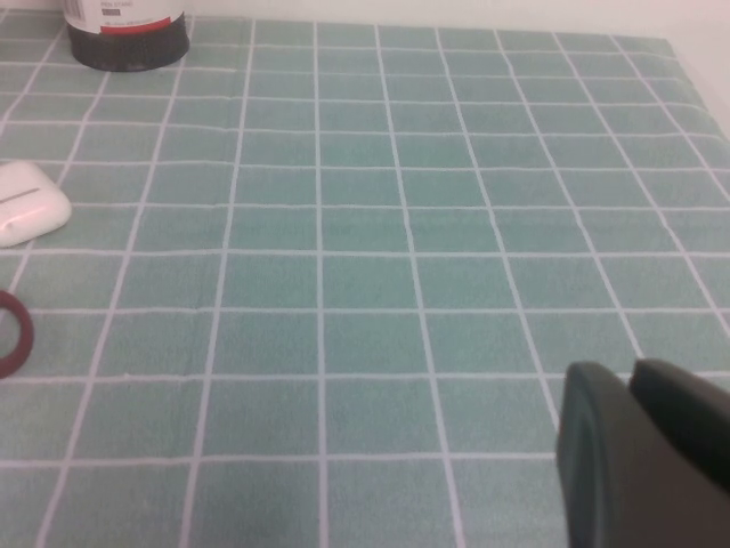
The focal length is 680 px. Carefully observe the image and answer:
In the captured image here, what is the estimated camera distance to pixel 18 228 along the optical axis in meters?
0.33

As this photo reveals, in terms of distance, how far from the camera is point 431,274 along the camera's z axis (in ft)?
1.11

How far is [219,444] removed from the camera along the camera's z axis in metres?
0.26

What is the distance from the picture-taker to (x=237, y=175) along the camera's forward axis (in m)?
0.39

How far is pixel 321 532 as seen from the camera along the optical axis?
0.24m

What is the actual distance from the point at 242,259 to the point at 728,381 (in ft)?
0.75

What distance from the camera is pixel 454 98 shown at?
0.47 meters

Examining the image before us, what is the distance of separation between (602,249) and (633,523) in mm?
314

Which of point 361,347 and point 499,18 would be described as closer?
point 361,347

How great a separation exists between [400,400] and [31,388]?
0.486ft

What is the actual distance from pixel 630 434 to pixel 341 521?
0.17 metres

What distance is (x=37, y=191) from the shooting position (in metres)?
0.34

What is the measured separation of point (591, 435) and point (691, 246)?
30.4cm

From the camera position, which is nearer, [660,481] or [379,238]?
[660,481]

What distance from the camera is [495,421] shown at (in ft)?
0.91

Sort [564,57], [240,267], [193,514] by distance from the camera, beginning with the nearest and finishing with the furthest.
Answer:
[193,514] < [240,267] < [564,57]

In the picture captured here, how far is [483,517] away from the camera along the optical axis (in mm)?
248

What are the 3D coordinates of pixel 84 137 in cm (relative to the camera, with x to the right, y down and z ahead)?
(-15.8, -8.4, 40.5)

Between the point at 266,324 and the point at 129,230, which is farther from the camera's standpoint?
the point at 129,230

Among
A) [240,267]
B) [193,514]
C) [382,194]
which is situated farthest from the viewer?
[382,194]

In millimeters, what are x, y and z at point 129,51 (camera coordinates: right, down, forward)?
(-149, -151, 456)

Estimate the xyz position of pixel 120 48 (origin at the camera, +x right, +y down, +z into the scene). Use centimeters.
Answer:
(-15.4, -15.3, 45.4)

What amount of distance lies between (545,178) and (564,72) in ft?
0.46
